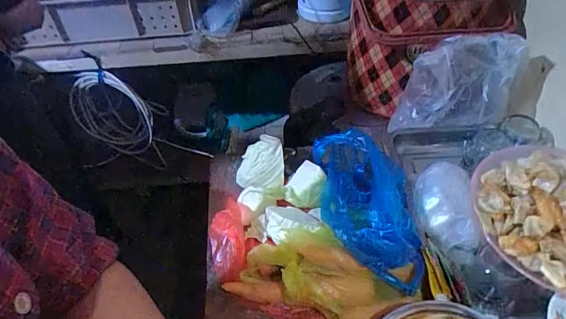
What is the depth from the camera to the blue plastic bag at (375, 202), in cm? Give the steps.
Edges: (353, 128), (392, 286)
Physical span across the view ≈ 25.0 cm
Span in the image = √((392 - 353)² + (286 - 128)²) = 163 px
Focal length ≈ 390 px
Distance from the camera = focal length × physical span / span in the image = 390 × 25.0 / 163 = 59.8 cm
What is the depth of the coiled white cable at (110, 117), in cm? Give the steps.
Edges: (71, 88), (153, 135)
Physical span across the view ≈ 33.3 cm
Span in the image = √((153 - 71)² + (135 - 88)²) = 95 px
Distance from the camera = focal length × physical span / span in the image = 390 × 33.3 / 95 = 136.7 cm
